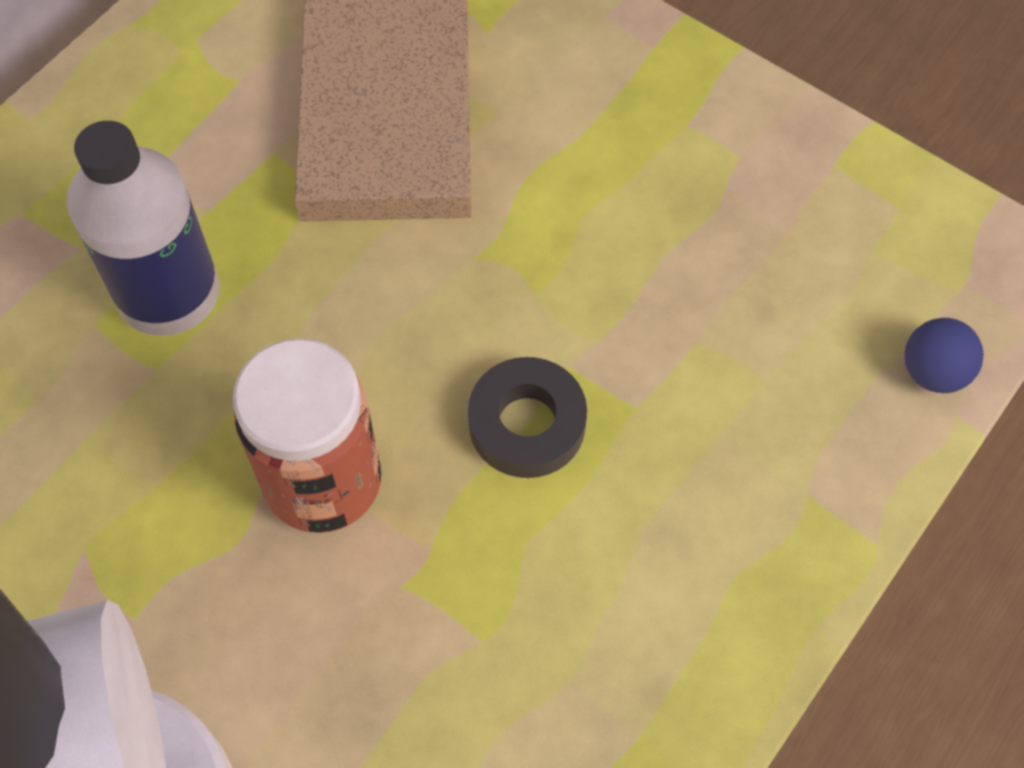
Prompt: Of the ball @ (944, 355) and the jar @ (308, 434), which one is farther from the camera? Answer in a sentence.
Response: Out of the jar @ (308, 434) and the ball @ (944, 355), the one further from the camera is the ball.

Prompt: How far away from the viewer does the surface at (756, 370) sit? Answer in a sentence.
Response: Relative to the camera, the surface at (756, 370) sits at a depth of 81.0 centimetres.

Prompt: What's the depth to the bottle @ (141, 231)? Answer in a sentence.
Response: The bottle @ (141, 231) sits 72.7 centimetres from the camera.

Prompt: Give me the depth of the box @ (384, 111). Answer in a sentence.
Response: The estimated depth of the box @ (384, 111) from the camera is 86.0 centimetres.

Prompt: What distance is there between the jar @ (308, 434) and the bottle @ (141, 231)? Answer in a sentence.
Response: Between the jar @ (308, 434) and the bottle @ (141, 231), the distance is 15.2 centimetres.

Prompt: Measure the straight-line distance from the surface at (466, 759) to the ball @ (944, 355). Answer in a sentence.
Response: The distance separating the surface at (466, 759) and the ball @ (944, 355) is roughly 33.7 centimetres.

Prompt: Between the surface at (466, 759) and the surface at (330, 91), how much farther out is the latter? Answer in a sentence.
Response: The depth of the surface at (330, 91) exceeds that of the surface at (466, 759) by 15.4 centimetres.

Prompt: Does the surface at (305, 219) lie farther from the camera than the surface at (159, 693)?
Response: yep

